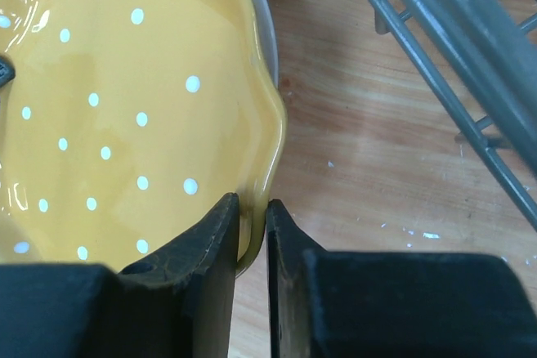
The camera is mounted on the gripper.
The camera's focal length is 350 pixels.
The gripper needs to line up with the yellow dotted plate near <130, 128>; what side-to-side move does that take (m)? 0.061 to the left
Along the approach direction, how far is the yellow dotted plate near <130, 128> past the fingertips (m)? 0.041
